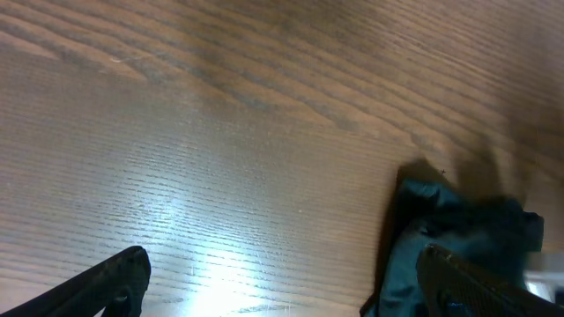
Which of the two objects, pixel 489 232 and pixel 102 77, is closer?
pixel 102 77

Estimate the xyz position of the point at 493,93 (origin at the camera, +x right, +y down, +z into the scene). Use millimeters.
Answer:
(215, -67, 291)

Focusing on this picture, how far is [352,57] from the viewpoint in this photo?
0.253 meters

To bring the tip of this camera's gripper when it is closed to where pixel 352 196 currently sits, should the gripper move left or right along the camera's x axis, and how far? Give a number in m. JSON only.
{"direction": "right", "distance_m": 0.067}

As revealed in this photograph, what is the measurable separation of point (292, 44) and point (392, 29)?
0.095m

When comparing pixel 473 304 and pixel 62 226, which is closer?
pixel 473 304

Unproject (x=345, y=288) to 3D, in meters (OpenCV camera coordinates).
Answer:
(0.064, 0.133, 0.294)

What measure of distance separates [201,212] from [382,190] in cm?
17.4

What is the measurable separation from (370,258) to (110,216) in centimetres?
24.6

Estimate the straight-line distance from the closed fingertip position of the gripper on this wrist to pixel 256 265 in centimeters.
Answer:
18.7

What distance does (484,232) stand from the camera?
10.49 inches

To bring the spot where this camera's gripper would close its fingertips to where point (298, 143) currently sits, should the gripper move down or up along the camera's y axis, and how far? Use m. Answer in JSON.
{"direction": "up", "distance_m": 0.047}

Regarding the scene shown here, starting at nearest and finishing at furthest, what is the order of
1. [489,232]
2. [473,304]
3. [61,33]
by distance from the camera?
[473,304] → [61,33] → [489,232]

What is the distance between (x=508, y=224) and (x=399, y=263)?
0.118 m

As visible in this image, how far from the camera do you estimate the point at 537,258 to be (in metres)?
0.198

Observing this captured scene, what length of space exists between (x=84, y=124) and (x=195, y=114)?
0.272ft

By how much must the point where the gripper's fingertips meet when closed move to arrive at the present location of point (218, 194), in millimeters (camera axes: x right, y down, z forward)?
(-55, -3, 154)

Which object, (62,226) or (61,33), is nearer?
(61,33)

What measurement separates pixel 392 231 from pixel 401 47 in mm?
179

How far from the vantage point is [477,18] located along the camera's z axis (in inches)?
10.70

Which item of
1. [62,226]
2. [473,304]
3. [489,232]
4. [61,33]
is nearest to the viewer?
[473,304]

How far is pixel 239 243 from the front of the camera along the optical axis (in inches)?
10.27

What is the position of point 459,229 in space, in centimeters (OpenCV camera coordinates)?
(16.2, 6.5, 26.2)

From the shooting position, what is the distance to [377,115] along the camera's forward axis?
26.8 cm

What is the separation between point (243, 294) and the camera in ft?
0.889

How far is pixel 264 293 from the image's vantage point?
276 mm

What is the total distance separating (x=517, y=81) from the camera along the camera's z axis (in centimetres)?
29.4
